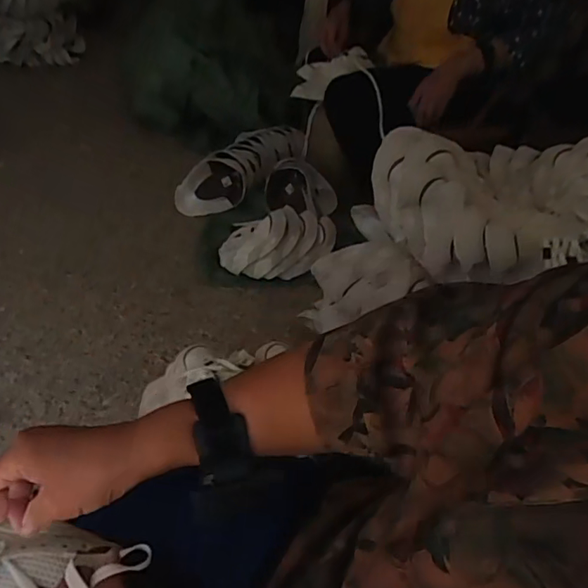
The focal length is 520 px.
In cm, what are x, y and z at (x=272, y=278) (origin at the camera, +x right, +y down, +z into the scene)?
(-5.5, -3.8, 130.2)

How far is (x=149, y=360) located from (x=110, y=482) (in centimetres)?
78.7

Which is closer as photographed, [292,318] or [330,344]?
[330,344]

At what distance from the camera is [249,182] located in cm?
154.6

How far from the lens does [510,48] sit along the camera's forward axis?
1.180 meters

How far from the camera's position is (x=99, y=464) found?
0.332m

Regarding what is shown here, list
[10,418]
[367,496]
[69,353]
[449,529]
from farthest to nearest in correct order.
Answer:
[69,353], [10,418], [367,496], [449,529]

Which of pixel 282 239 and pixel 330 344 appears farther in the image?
pixel 282 239

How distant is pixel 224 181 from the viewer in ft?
5.012

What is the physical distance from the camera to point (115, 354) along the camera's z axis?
1093 millimetres

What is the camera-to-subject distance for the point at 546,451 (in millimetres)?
237

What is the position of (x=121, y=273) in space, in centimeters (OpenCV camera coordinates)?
(-44.6, -5.4, 131.3)

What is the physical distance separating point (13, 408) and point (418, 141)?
0.876 meters

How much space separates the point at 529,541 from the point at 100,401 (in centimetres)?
92.3

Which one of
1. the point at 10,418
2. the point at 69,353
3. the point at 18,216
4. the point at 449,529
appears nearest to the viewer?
the point at 449,529

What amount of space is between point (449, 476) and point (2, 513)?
309mm

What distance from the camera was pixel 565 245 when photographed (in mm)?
699

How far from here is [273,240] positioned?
124.1 centimetres

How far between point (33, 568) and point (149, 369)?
709mm

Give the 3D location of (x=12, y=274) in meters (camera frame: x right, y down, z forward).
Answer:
(-0.707, -0.049, 1.263)

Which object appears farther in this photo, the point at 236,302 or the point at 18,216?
the point at 18,216

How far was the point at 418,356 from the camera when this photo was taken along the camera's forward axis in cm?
32.1

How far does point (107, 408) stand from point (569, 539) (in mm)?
928
